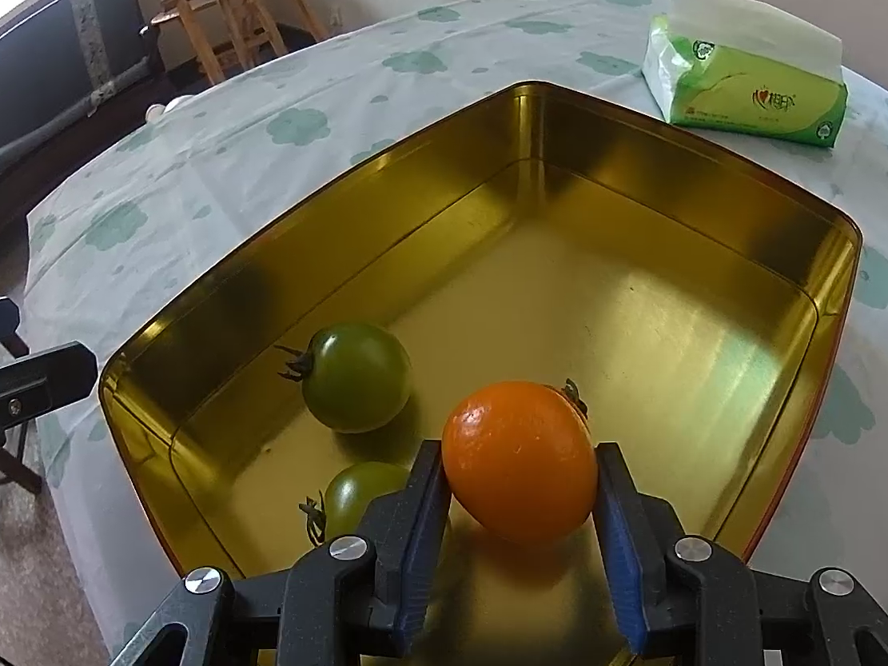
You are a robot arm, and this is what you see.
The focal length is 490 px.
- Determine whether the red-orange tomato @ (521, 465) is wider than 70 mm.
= No.
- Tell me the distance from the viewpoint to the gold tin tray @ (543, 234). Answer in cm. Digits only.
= 22.3
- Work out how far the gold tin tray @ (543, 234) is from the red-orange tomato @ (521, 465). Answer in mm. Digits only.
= 142
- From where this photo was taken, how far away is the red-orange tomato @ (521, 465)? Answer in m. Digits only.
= 0.101
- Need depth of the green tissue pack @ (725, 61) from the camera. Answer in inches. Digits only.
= 10.1
